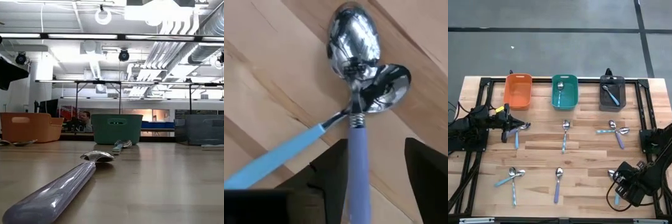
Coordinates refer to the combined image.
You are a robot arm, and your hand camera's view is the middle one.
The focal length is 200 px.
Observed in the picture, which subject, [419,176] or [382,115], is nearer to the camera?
[419,176]

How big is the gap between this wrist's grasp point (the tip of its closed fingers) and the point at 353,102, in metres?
0.042

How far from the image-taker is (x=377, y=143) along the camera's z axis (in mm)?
152

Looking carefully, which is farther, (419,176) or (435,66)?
(435,66)

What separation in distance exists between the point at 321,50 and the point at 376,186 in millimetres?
113

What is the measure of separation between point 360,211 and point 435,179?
105 millimetres

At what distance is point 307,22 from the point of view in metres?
0.138

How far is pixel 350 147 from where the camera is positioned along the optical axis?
14.8 centimetres

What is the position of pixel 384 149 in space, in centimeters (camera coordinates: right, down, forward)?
(3.8, 2.9, 15.3)

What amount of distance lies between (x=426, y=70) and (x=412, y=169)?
78 mm

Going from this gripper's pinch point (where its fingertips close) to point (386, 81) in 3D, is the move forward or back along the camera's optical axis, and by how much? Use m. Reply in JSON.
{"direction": "forward", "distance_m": 0.025}

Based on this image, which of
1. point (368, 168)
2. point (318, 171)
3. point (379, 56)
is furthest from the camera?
point (368, 168)

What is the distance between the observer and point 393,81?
0.433 ft

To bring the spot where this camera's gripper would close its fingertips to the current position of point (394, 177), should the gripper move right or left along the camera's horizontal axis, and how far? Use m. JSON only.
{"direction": "right", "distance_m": 0.024}

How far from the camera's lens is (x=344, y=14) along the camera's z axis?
0.410 feet

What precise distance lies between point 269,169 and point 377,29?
131 mm

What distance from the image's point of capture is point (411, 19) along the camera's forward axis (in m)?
0.130

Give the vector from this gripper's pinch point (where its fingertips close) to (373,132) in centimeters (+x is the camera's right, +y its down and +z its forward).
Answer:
(0.5, -0.3, 4.4)

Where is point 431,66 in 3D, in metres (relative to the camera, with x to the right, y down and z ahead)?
(0.067, -0.032, 0.135)

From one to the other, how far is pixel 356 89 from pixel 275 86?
0.193 feet

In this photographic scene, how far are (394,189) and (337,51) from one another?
4.56 inches

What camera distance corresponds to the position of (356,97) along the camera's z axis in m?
0.137

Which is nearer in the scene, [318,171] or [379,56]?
[318,171]

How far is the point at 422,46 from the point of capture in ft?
0.435

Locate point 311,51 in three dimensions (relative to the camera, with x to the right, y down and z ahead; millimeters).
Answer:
(-16, -42, 142)

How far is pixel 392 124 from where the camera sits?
0.484 feet

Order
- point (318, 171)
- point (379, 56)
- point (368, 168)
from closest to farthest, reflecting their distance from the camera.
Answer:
point (318, 171)
point (379, 56)
point (368, 168)
